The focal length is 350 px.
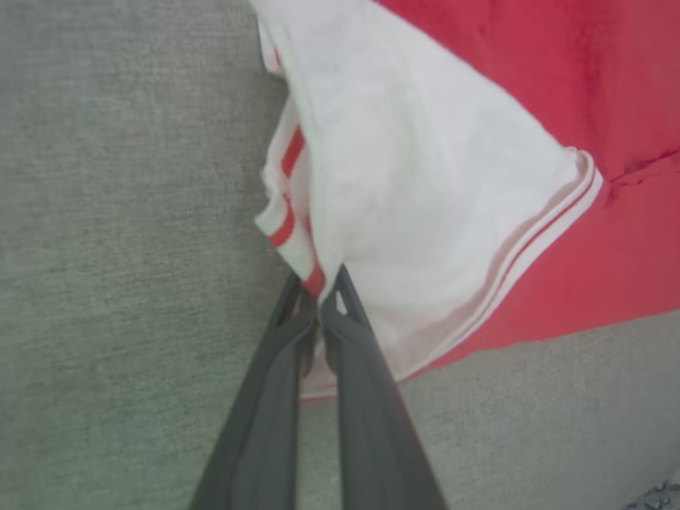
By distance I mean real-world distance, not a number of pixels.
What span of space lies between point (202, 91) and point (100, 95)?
3.3 centimetres

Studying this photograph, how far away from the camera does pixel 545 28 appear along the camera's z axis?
0.166 meters

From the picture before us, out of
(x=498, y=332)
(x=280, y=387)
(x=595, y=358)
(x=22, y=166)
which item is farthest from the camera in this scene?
(x=595, y=358)

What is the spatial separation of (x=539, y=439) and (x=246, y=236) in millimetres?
169

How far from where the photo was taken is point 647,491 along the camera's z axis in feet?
0.674

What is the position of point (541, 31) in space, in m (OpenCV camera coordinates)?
(0.099, -0.110, 0.165)

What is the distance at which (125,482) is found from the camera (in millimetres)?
111

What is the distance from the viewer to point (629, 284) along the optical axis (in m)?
0.181

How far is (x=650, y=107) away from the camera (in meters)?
0.190

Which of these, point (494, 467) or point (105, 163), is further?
point (494, 467)

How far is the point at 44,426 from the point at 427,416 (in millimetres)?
136

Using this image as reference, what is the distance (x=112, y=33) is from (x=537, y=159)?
0.560ft

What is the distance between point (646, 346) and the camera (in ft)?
0.639

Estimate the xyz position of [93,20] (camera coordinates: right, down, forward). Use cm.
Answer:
(-8.4, -8.0, 11.1)

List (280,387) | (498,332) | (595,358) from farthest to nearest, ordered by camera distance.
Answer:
1. (595,358)
2. (498,332)
3. (280,387)

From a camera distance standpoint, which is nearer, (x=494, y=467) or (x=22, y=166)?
(x=22, y=166)

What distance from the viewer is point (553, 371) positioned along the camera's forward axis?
17.2 cm

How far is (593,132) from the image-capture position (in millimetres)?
175

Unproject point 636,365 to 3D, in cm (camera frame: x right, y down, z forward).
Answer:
(16.6, 6.2, 19.3)

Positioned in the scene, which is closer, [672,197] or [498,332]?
[498,332]

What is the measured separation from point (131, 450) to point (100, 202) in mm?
81

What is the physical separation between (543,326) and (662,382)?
11.1 cm

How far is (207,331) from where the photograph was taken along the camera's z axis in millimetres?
119
